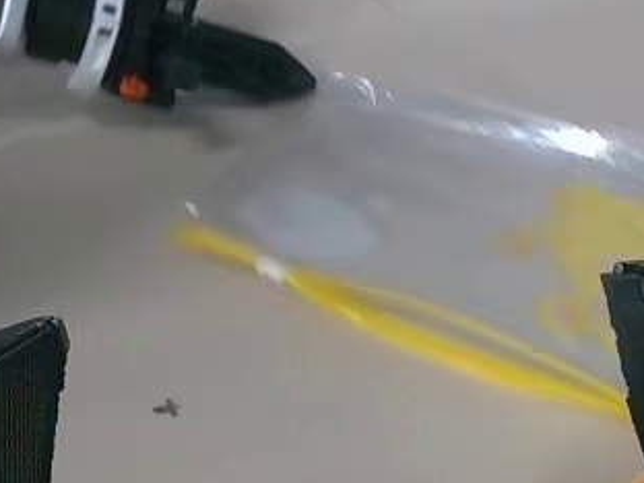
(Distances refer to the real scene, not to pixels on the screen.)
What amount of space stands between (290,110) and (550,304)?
15.3 cm

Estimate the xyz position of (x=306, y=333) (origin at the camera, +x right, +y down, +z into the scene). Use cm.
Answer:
(-0.6, 3.4, 30.1)

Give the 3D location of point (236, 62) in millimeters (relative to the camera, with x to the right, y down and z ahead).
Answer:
(-40, -84, 381)

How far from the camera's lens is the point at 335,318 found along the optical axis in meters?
0.307

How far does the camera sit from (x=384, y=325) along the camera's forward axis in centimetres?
30.7

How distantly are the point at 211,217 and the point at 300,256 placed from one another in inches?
1.65

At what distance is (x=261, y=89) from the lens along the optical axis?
391mm

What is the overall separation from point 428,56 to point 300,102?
82mm

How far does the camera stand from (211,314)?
0.992ft

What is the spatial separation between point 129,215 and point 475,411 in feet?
0.520

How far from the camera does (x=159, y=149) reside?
0.364 meters

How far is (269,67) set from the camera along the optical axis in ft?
1.274

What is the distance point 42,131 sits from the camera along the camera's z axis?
0.366 m

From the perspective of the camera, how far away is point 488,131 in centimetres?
39.3

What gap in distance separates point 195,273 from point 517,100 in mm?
195

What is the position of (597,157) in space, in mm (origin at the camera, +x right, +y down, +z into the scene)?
(128, -39, 387)

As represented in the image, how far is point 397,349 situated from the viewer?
0.300 m

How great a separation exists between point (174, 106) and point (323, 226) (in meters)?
0.100

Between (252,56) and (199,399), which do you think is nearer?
(199,399)
